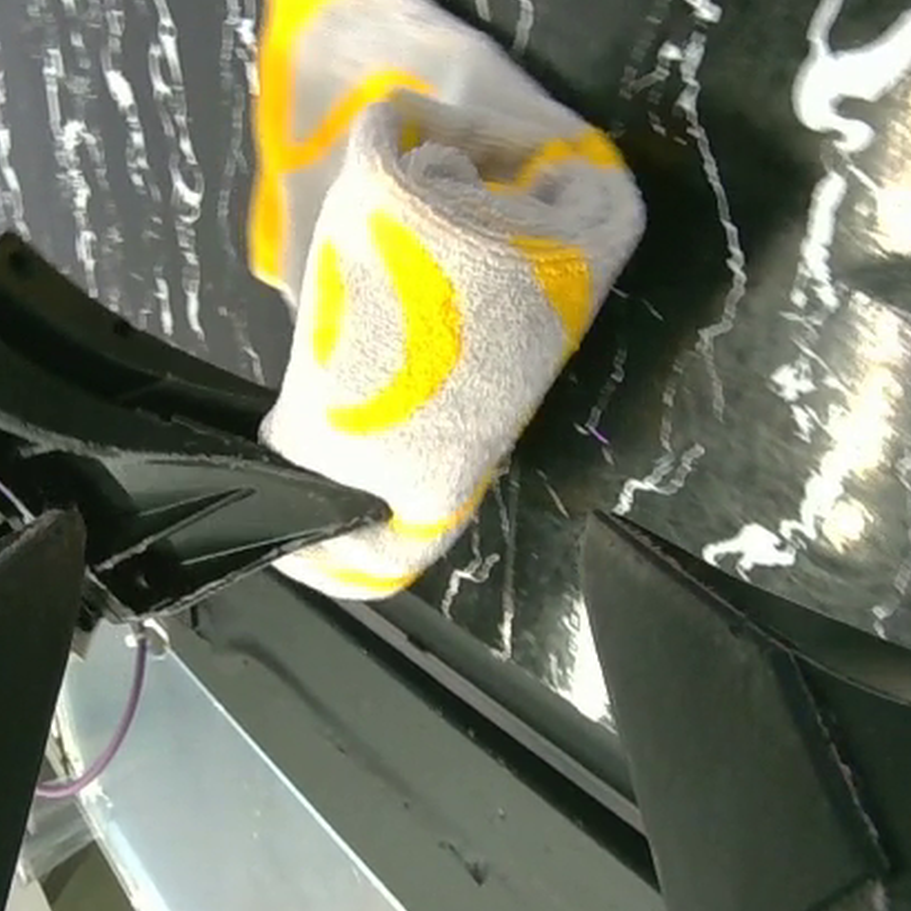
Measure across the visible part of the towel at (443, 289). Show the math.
Real span ≈ 14.4 cm
Endpoints: (432, 564), (455, 17)
Span in the image = √((455 − 432)² + (564 − 17)²) = 547 px
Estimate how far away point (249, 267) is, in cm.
36.1
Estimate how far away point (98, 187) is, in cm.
47.9
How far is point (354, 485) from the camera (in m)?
0.213
